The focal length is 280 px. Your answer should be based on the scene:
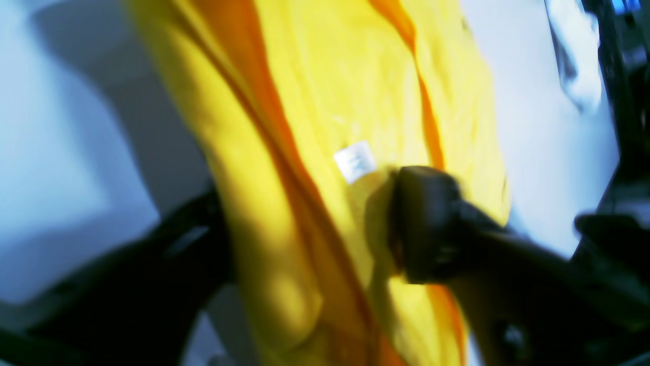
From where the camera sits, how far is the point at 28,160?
0.232 feet

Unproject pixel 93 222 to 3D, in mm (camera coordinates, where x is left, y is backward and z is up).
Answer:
(67, -77, -10)

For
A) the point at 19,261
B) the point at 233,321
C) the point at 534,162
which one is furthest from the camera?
the point at 534,162

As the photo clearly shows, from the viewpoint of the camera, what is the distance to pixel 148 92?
0.088 m

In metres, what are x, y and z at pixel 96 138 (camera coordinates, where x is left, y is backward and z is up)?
(0.068, -0.079, 0.014)

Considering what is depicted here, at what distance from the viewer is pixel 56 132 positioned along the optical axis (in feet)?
0.244

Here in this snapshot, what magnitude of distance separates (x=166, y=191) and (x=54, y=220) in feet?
0.090

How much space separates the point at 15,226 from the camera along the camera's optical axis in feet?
0.224

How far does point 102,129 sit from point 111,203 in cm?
2.2

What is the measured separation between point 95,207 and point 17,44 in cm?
4.7

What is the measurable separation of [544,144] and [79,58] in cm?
35.3

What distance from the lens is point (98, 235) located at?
0.078m

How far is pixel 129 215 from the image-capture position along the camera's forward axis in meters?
0.082

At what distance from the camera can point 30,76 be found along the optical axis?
72mm

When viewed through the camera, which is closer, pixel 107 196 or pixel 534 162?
pixel 107 196

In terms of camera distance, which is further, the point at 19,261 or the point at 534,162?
the point at 534,162

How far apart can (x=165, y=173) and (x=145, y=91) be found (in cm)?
2.7

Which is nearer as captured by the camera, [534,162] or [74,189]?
[74,189]

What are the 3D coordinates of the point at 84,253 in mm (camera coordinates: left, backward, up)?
(68, -76, -19)

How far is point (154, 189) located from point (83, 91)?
0.034 metres

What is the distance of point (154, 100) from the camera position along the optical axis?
89 millimetres

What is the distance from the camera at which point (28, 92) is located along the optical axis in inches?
2.84

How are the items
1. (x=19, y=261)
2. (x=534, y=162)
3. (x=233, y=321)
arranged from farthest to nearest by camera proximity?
(x=534, y=162) → (x=233, y=321) → (x=19, y=261)
